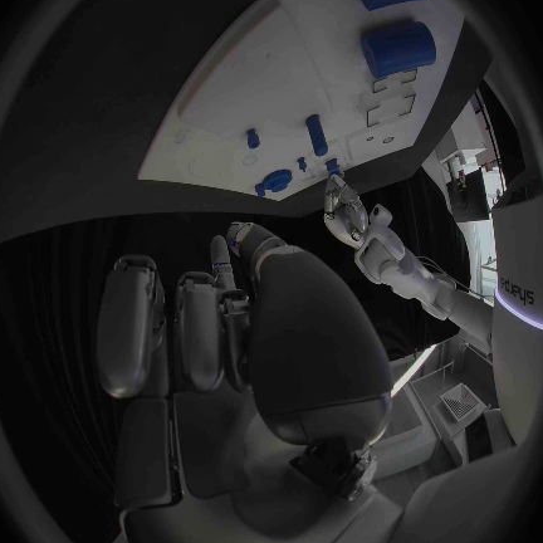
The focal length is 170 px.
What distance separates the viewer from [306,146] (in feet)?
0.772

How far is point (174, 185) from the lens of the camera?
0.735ft

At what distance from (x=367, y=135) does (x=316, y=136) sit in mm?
139

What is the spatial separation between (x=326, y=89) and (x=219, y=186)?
215mm

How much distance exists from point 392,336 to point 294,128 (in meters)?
1.515

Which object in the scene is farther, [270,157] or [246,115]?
[270,157]

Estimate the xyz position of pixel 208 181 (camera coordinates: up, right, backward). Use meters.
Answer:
(0.119, -0.103, -0.250)

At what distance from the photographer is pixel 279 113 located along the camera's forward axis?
0.469ft

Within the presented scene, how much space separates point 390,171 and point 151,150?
0.638m

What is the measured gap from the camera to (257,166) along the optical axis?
0.854 feet

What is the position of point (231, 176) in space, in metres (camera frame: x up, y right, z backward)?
(0.130, -0.066, -0.266)

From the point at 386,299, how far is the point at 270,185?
1225mm

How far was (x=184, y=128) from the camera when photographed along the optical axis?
0.431 ft

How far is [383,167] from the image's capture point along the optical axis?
16.19 inches

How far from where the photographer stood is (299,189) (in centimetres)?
43.0

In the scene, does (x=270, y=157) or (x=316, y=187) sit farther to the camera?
(x=316, y=187)

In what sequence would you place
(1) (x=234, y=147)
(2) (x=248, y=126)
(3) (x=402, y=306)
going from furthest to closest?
(3) (x=402, y=306) → (1) (x=234, y=147) → (2) (x=248, y=126)

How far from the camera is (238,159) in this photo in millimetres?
223

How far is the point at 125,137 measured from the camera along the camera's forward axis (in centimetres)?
10.5

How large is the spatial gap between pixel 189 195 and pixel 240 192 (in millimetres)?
118

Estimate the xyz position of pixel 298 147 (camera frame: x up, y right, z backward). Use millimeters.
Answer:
(153, 44, -234)

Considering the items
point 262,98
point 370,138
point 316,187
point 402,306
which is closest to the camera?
point 262,98

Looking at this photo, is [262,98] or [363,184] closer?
[262,98]
